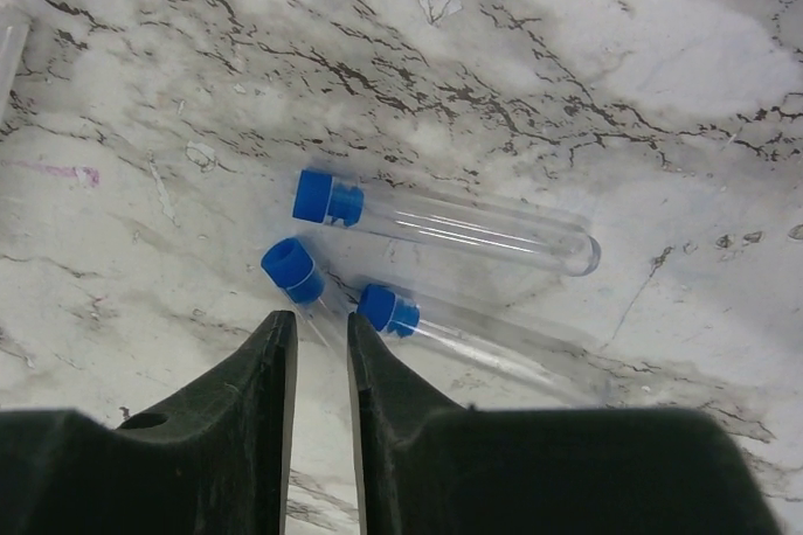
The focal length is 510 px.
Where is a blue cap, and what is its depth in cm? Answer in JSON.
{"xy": [289, 265], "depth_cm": 14.1}
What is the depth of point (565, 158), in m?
0.128
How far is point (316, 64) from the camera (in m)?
0.118
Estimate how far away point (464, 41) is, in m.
0.113
